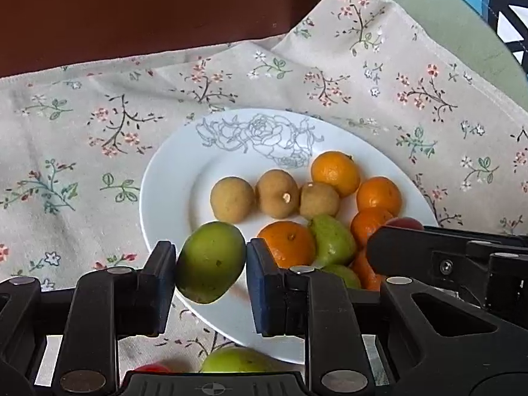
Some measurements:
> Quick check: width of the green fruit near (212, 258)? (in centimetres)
Best guess: 2.8 centimeters.
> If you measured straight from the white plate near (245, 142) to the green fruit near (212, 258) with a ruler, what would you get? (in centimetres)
I get 18.6 centimeters.
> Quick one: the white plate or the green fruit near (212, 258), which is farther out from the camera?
The white plate is the farther one.
